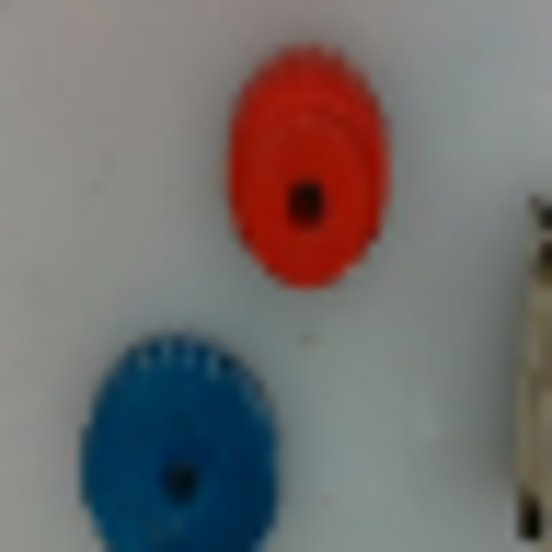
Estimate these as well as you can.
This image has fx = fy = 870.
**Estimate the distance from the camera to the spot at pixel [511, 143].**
24.5 cm.

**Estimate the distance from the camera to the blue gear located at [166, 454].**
25.7 cm.

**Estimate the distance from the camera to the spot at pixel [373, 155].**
22.7 cm.

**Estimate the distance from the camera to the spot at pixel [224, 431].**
25.3 cm.

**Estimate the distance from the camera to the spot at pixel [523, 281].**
25.4 cm.

